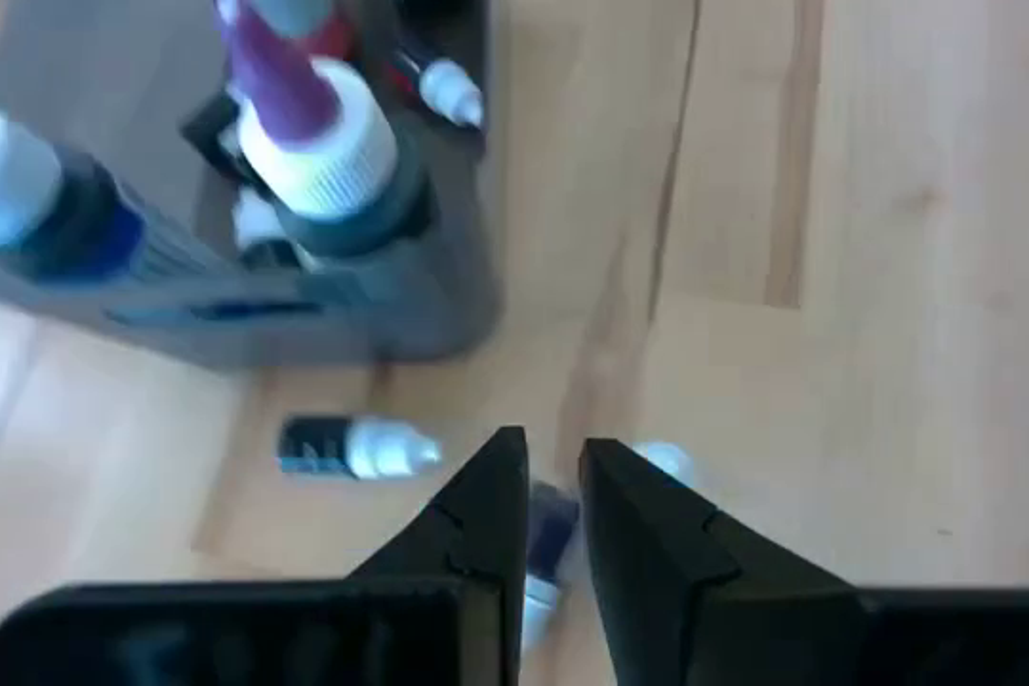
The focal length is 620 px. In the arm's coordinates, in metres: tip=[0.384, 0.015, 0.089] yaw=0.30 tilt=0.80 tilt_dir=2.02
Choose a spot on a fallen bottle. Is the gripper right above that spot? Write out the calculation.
Fallen bottle: pixel (357, 452)
Where the gripper would land: (574, 518)
Gap right in the image ≈ -0.060 m
Gap up in the image ≈ 0.019 m
Image right, in the arm's axes = (cos(yaw), sin(yaw)) = (cos(0.30), sin(0.30)) = (0.955, 0.296)
Image up, in the arm's axes = (-sin(yaw), cos(yaw)) = (-0.296, 0.955)
Move = gap right · image right + gap up · image up = -0.060 · (0.955, 0.296) + 0.019 · (-0.296, 0.955) = (-0.063, 0.000) m
Goal = tip + move = (0.384, 0.015) + (-0.063, 0.000) = (0.321, 0.015) m
Distance to move = √((-0.063)² + 0.000²) = 0.063 m
Lined up (within 0.02 m)? 0.063 ≥ 0.02, so no
